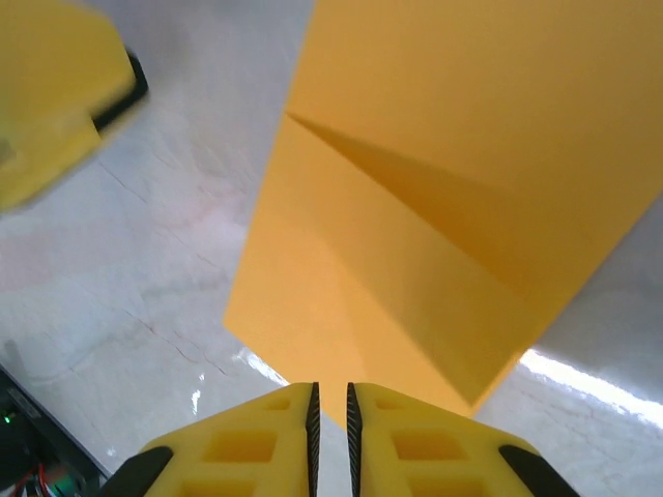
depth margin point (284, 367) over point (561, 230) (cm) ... 6.4
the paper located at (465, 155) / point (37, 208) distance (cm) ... 25.0
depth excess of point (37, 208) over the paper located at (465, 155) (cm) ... 14.0
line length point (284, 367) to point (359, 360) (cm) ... 3.6
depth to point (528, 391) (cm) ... 10.8
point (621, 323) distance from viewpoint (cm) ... 9.2
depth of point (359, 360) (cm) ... 13.7
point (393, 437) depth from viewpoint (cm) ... 6.7
